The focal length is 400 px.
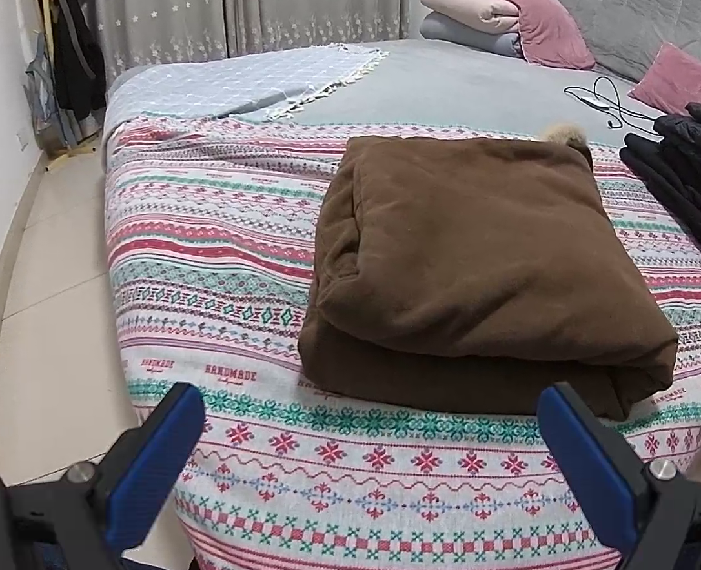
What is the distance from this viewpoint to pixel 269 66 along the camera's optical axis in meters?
1.12

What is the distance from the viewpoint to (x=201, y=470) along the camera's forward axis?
221 mm

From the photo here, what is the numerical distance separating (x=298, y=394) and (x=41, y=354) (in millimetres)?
921

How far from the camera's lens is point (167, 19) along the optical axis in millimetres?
1699

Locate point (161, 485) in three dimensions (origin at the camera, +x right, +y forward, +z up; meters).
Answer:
(-0.047, 0.080, -0.049)

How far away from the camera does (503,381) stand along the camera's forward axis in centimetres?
24.9

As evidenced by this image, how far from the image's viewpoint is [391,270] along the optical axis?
0.804 ft

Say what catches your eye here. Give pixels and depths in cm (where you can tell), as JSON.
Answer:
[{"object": "brown coat", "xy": [476, 270], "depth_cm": 24.7}, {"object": "headboard", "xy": [676, 18]}, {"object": "patterned blanket", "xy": [230, 270], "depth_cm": 35.7}]

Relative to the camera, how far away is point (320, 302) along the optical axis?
0.24m

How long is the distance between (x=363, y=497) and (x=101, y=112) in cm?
245.0

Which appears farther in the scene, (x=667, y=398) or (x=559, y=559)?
(x=667, y=398)

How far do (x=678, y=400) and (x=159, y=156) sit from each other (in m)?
0.74

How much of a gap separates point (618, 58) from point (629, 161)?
1274 mm

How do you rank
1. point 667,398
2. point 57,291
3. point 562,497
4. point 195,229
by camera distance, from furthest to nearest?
1. point 57,291
2. point 195,229
3. point 667,398
4. point 562,497

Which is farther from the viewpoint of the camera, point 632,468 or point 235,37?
point 235,37

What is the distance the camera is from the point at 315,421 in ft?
0.84

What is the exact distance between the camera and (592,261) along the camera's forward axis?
0.26 metres

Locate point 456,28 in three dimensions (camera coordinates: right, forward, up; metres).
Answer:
(0.491, 1.548, 1.219)
